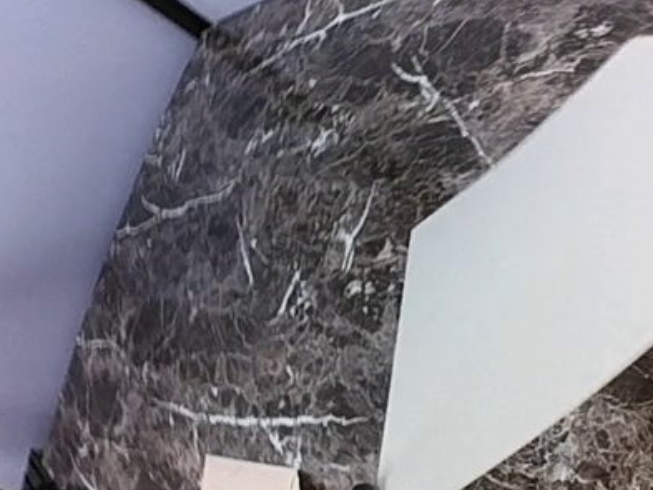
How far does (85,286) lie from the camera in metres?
0.786

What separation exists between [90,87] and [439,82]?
22.84 inches

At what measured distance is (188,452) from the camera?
48.1 centimetres

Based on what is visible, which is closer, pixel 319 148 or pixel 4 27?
pixel 319 148

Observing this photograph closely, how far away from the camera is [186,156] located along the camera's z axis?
0.703 m

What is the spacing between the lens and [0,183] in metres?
0.704

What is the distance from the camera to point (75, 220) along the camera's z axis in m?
0.779

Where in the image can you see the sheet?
[608,248]

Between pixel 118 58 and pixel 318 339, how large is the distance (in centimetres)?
62.1

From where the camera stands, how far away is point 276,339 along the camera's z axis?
1.488ft

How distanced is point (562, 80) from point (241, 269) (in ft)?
1.056

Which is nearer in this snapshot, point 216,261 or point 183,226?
point 216,261

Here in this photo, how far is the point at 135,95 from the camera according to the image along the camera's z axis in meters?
0.838

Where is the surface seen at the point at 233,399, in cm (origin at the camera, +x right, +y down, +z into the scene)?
(-7.9, 12.9, 46.3)

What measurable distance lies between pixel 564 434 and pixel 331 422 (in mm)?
166

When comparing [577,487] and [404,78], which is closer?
[577,487]

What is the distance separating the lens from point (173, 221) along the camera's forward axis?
25.96 inches

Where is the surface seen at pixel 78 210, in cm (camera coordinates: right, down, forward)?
(-36.4, -4.7, 78.3)
